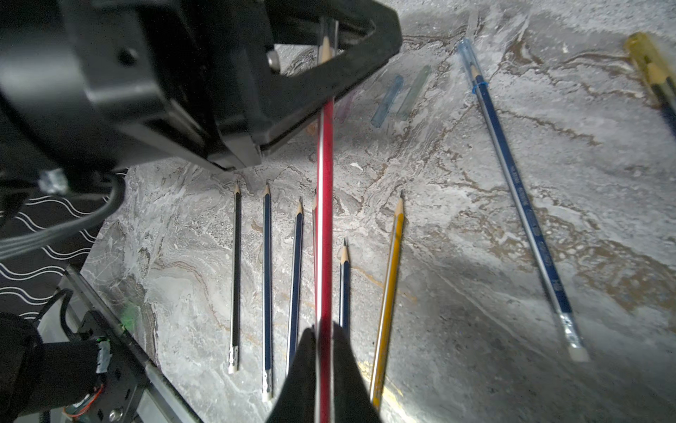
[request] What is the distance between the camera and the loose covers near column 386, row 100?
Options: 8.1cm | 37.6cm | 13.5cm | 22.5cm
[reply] 22.5cm
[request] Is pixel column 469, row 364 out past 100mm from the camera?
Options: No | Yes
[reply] Yes
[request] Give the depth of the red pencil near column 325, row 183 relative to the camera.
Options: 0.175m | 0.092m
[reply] 0.092m
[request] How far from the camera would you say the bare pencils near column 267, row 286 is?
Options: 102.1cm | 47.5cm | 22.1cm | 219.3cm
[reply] 22.1cm
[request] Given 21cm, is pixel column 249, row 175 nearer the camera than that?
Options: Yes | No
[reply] No
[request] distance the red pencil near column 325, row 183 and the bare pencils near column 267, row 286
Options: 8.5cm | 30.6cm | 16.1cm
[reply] 16.1cm
